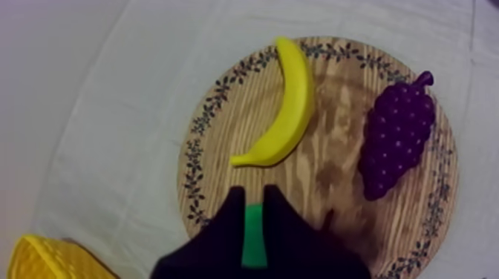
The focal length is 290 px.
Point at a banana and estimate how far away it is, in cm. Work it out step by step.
Position in the image: (274, 145)
Edges: (260, 165), (302, 53)
Size in the image = sqrt((302 - 260)^2 + (165 - 53)^2) = 120 px
Physical size: about 13.6 cm
Depth = focal length * physical size / size in the image = 290 * 13.6 / 120 = 32.9 cm
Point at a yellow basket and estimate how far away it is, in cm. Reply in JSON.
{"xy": [47, 259], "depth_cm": 26.4}
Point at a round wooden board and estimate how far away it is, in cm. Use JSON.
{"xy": [392, 228], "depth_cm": 27.5}
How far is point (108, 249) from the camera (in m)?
0.362
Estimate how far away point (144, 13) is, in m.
0.434
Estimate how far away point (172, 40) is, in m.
0.404
